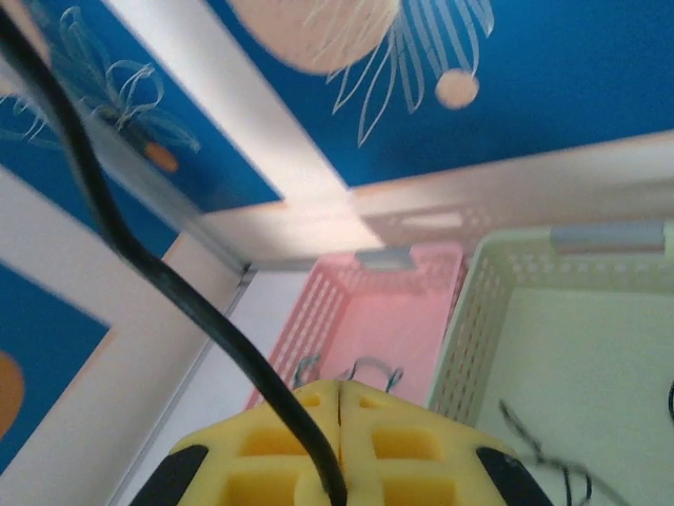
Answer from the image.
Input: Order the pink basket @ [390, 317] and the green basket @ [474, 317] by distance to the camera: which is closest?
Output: The green basket, by the look of it.
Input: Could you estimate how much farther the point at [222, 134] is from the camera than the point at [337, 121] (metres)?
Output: 0.106 m more distance.
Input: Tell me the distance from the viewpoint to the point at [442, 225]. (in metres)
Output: Close to 0.514 m.
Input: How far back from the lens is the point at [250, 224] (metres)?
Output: I'd estimate 0.735 m.
